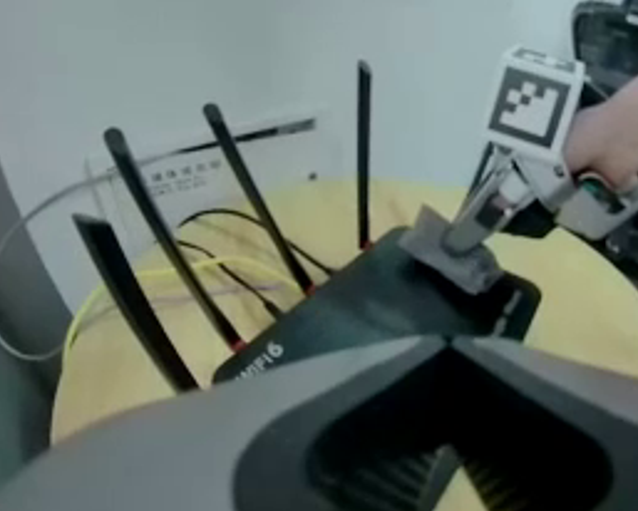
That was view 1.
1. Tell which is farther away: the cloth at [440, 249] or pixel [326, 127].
pixel [326, 127]
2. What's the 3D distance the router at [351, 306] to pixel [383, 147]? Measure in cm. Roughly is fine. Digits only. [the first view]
42
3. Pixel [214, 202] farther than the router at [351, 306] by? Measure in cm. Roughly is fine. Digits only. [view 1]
20
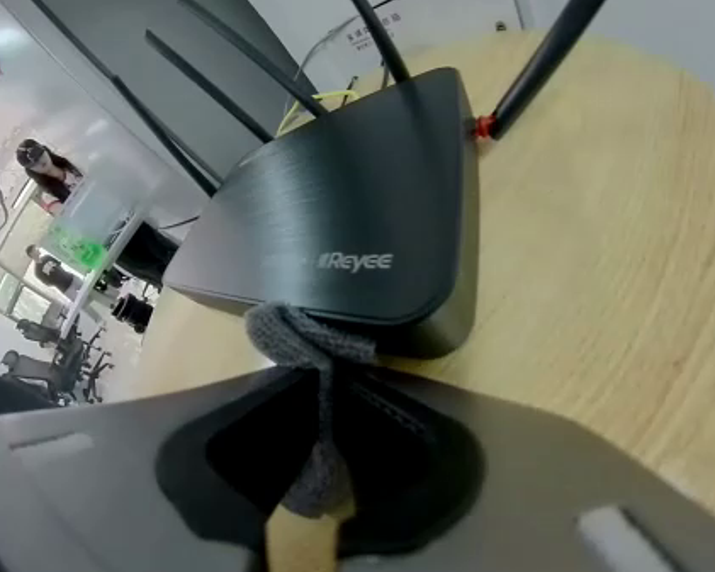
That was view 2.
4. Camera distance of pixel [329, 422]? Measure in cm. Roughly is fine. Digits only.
11
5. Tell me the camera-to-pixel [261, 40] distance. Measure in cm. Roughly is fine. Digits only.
43
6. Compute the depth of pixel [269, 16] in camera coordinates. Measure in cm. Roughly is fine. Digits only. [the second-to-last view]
43
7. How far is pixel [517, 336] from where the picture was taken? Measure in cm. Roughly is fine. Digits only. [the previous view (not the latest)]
27
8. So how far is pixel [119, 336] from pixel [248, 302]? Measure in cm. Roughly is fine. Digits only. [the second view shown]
350
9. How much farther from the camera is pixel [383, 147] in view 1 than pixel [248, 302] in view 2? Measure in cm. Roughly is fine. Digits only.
54
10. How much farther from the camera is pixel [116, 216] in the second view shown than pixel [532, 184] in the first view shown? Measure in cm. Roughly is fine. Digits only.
46
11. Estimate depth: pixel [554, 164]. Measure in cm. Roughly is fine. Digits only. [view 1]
23
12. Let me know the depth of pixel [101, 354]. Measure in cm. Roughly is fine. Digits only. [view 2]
238
